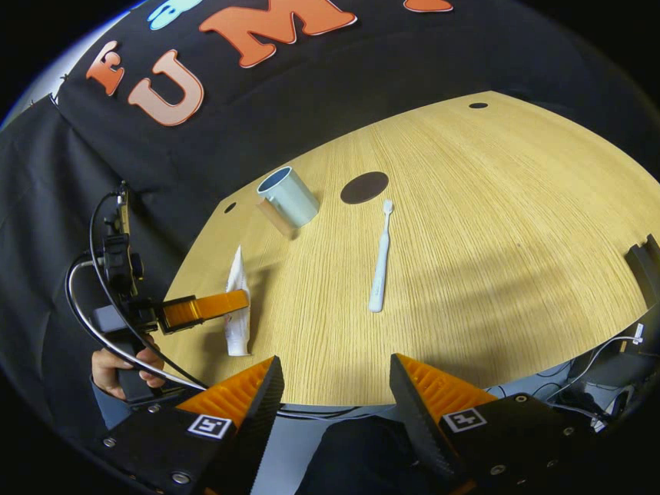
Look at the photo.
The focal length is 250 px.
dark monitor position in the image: can't see any dark monitor
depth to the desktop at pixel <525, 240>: 19.3cm
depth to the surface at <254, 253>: 45.3cm
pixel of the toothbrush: <381, 259>
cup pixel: <289, 196>
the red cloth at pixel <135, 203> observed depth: not found
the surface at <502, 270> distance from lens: 19.1cm
